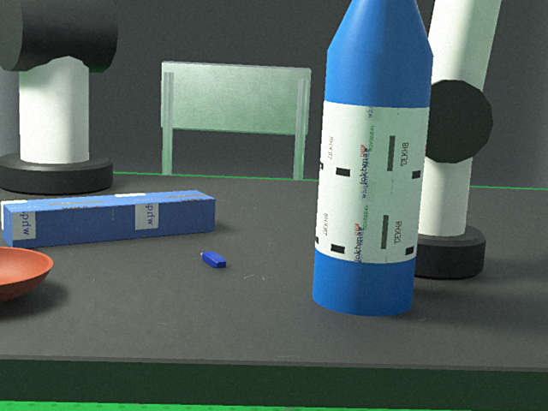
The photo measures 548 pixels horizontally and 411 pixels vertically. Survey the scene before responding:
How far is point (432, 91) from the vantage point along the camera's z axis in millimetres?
613

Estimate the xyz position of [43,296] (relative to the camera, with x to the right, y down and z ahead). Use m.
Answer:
(-0.169, 0.067, 0.552)

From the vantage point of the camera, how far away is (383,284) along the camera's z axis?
541 millimetres

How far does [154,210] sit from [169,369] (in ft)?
0.964

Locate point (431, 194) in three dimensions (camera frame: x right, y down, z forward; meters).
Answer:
(0.134, -0.009, 0.642)

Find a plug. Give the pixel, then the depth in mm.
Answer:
[213, 259], 641 mm

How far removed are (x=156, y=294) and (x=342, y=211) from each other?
15.4 centimetres

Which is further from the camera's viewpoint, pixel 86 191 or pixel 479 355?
pixel 86 191

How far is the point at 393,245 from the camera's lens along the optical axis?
0.536 meters

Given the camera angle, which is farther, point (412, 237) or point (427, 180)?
point (427, 180)

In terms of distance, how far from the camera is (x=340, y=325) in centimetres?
52.3

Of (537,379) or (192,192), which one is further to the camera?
(192,192)

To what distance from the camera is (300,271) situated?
644 mm

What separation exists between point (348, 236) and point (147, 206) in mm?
257

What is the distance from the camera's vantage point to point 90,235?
70.0cm

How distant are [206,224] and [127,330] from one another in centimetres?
27.4

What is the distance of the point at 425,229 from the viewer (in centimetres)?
65.0

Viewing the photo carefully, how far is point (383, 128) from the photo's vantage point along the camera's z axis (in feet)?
1.694
